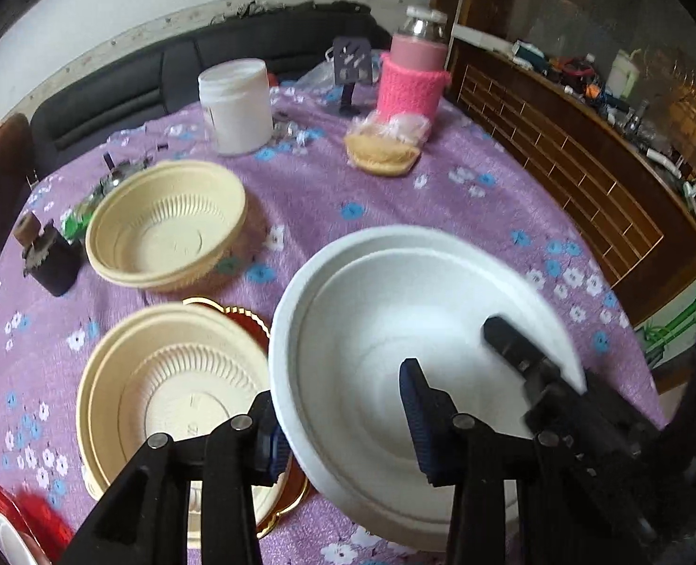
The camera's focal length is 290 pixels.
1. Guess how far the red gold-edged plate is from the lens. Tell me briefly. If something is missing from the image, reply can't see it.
About 18.3 cm.
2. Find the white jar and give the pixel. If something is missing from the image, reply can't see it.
(237, 105)
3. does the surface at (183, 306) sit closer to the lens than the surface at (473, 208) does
Yep
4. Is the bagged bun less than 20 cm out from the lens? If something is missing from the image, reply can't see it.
Nope
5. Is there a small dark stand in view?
Yep
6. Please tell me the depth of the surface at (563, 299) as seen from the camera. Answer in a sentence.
It's about 22.9 cm away.
